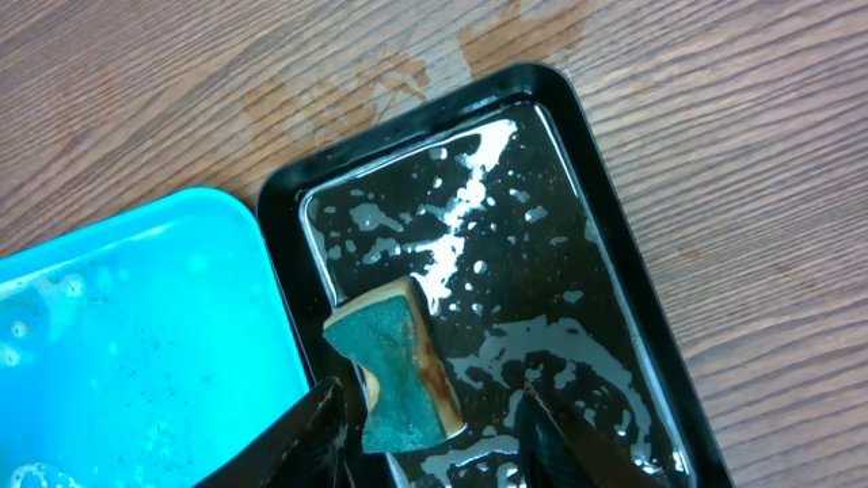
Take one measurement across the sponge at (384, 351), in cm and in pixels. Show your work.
Real size ≈ 9.3 cm
Endpoints: (365, 294), (419, 449)
Size in the image = sqrt((419 - 365)^2 + (449 - 294)^2) = 164 px
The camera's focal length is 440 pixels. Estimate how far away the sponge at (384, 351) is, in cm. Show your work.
Depth = focal length * real size / size in the image = 440 * 9.3 / 164 = 25.0 cm
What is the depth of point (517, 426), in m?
0.264
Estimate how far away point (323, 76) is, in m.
0.287
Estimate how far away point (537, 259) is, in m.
0.261
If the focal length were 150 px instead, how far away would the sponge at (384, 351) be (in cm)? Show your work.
Depth = focal length * real size / size in the image = 150 * 9.3 / 164 = 8.5 cm
